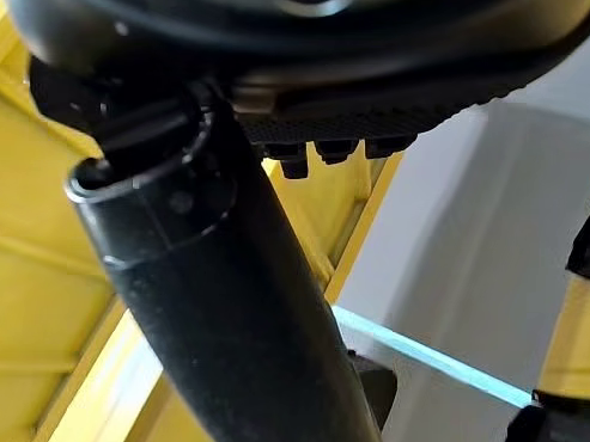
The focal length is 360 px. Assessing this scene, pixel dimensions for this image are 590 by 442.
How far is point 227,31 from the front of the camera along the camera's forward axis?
0.05m

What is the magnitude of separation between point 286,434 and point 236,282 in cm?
3.3

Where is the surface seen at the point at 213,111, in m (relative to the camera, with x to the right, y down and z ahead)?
(-0.011, -0.016, 0.051)

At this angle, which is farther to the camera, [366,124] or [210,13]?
[366,124]

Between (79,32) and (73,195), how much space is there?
0.069 feet

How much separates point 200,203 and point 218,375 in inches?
1.13

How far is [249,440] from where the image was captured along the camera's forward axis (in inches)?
2.54

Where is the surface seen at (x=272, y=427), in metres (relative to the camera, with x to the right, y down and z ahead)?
(-0.004, 0.037, 0.064)

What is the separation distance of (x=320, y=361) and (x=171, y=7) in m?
0.06

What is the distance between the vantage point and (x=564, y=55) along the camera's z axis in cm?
5.5

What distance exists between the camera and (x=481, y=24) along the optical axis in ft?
0.16

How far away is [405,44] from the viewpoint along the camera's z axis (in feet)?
0.16

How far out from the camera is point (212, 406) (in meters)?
0.06

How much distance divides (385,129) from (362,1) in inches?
1.00

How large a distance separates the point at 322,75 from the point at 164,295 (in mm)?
39

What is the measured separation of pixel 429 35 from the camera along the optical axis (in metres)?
0.05

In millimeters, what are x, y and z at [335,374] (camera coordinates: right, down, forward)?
(8, 29, 68)

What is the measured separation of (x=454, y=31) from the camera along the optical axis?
0.159ft

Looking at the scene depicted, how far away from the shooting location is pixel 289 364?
0.06m

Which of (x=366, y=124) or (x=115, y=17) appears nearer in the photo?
(x=115, y=17)
